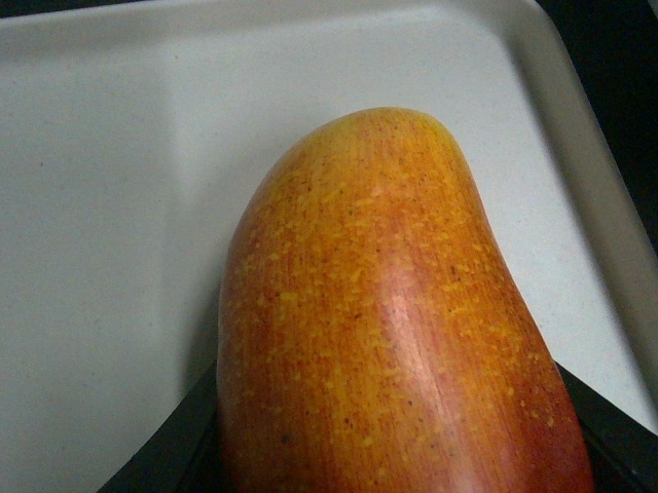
The mango located at (380,309) is at a depth of 5.8 cm.
The distance from the camera to the tray located at (103,154) comes out to 12.0 cm.
Between the surface at (512,307) and the surface at (111,258), the greater distance from the camera belongs to the surface at (111,258).
Of the surface at (514,57) and the surface at (567,304), the one with the larger depth is the surface at (514,57).
In this image, the depth of the surface at (2,22) is roughly 12.1 cm.
The distance from the camera to the surface at (585,226) is 12.1 cm.
The camera sees the surface at (410,93) at a depth of 13.0 cm.
